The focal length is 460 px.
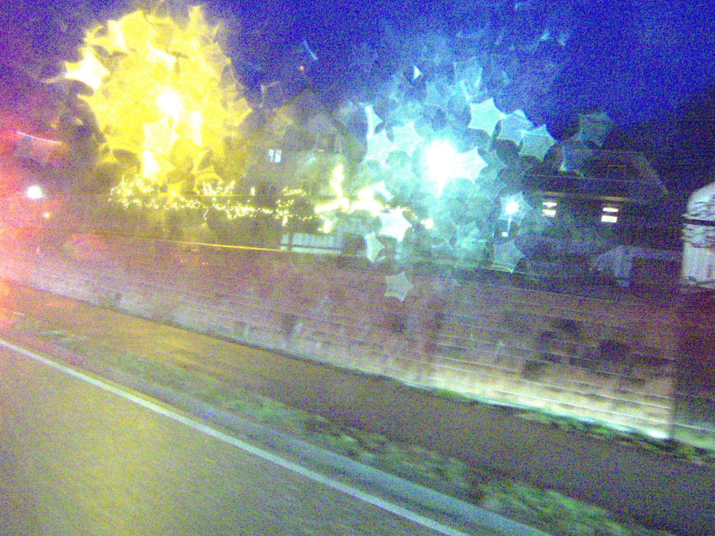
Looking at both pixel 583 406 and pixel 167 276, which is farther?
pixel 167 276

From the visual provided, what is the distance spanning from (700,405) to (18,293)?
15343 mm

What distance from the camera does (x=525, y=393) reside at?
6438 mm

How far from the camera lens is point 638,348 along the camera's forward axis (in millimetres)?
6331

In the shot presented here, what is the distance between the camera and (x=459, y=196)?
6990 millimetres

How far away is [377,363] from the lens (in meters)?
7.13

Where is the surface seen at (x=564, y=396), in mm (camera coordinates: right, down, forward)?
(2808, 1689, 6383)

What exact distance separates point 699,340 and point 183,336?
847 centimetres

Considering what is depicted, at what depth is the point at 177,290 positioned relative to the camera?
9549mm

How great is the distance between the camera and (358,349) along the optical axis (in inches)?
288

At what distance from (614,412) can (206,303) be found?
23.4 ft

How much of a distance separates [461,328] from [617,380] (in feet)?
6.95

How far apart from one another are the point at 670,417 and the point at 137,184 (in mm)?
24075

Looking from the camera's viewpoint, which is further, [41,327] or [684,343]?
[41,327]

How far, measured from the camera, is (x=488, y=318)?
6669 mm

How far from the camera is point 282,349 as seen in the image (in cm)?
804

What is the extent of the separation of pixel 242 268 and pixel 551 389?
564 cm

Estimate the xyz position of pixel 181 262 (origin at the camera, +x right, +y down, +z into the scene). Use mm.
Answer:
(-3747, -121, 9650)

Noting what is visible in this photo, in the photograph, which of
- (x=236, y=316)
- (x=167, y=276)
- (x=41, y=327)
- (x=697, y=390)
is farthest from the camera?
(x=167, y=276)

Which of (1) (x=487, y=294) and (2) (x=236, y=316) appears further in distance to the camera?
(2) (x=236, y=316)

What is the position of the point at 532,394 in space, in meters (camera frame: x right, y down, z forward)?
(2.41, 1.69, 6.45)

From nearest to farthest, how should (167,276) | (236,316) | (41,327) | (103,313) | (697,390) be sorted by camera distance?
(697,390), (41,327), (236,316), (167,276), (103,313)

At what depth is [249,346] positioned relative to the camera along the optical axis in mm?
8346
